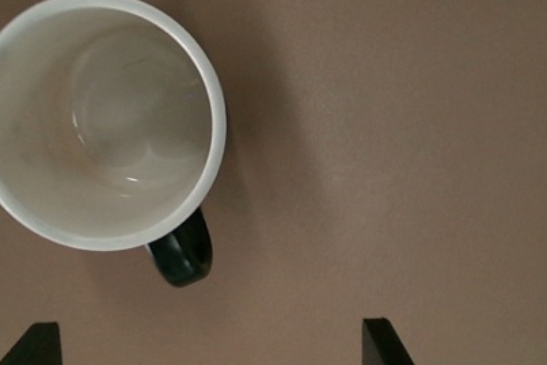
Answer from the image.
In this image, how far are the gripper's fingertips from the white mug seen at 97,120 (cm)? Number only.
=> 14.9
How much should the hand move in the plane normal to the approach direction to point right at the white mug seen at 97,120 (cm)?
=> left 6.7, then up 5.6
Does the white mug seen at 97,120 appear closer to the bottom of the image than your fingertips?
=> no
